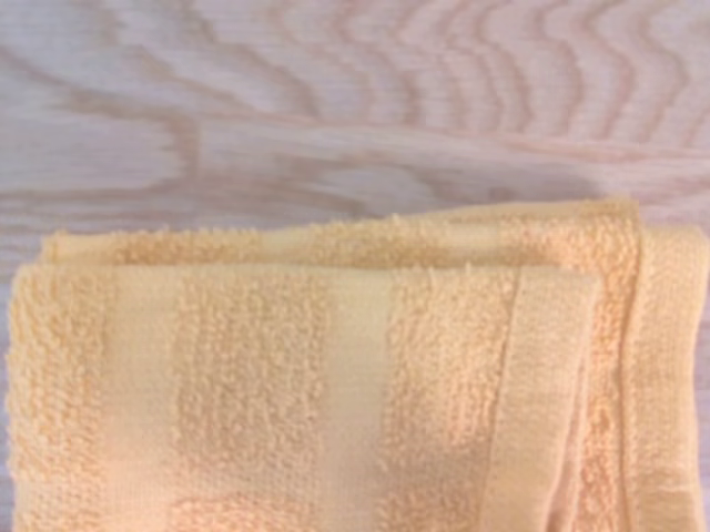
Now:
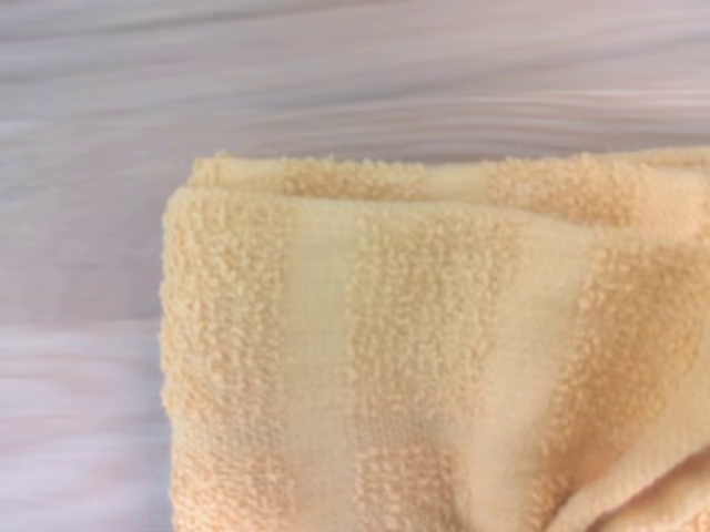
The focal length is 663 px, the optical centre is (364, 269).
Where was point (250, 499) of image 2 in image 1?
out of view
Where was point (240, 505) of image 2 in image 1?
out of view
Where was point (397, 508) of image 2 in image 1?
out of view
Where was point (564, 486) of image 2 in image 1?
out of view
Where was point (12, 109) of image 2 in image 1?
out of view
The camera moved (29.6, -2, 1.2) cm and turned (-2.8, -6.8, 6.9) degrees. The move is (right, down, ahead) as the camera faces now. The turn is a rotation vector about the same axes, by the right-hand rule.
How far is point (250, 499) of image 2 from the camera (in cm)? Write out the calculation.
Same point in image 1: out of view, so can't triangulate
Depth by eye ≈ 16.2 cm
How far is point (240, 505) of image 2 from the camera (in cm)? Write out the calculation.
Same point in image 1: out of view, so can't triangulate
Depth by eye ≈ 16.2 cm
